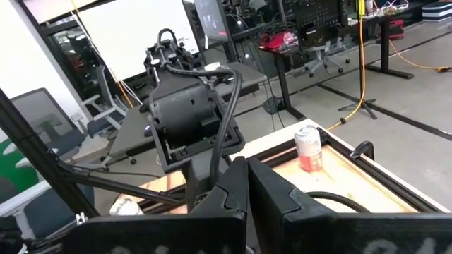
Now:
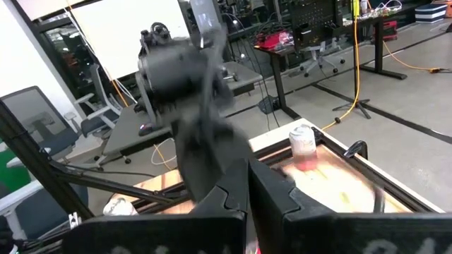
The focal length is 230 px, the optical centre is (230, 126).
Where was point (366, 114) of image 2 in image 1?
[372, 114]
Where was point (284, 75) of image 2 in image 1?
[289, 76]
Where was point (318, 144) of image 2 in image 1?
[323, 145]
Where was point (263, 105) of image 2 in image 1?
[267, 105]
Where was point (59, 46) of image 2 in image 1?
[66, 48]
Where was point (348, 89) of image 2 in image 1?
[354, 89]
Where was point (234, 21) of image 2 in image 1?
[239, 22]
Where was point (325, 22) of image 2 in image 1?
[330, 22]
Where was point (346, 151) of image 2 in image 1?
[352, 152]
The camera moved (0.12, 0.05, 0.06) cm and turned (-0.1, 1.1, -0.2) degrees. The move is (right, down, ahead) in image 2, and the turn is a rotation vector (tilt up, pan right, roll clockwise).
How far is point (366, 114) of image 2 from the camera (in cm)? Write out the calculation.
Same point in image 1: (372, 114)
Lens distortion: small
With the camera's turn undone = (372, 114) rotated by (0.1, -1.1, 0.2) degrees = (366, 114)
Disparity in x = 366 - 366 = 0 px, too small to triangulate
Estimated depth: about 225.4 cm
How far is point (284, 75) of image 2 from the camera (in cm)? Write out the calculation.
Same point in image 1: (289, 76)
Lens distortion: small
With the camera's turn undone = (289, 76) rotated by (0.1, -1.1, 0.2) degrees = (285, 76)
Disparity in x = 285 - 284 = 1 px, too small to triangulate
Estimated depth: about 374.3 cm
